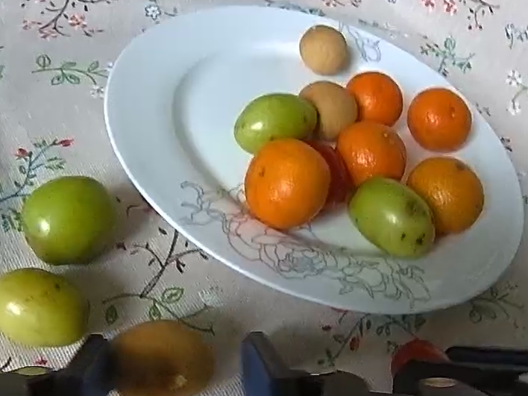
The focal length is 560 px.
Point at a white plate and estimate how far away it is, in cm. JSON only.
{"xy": [177, 93], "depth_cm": 25.5}
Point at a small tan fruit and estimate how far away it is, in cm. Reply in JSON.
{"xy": [321, 46], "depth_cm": 27.9}
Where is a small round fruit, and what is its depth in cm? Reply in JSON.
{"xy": [36, 309], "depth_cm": 15.8}
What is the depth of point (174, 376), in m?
0.149
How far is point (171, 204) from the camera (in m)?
0.199
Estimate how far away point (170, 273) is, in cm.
19.7
